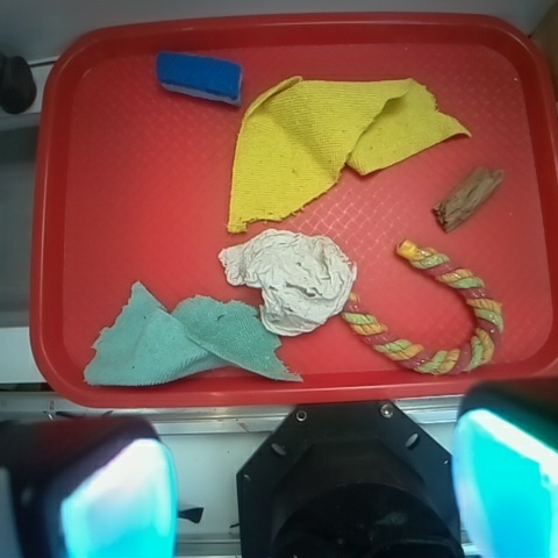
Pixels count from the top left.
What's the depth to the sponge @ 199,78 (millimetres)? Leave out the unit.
293
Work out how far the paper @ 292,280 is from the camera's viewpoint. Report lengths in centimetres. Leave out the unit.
25.1
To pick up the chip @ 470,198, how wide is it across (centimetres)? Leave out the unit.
2.4
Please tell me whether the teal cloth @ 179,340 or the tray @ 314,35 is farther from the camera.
tray
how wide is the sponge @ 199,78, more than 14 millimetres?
Yep
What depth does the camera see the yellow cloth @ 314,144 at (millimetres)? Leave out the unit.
290
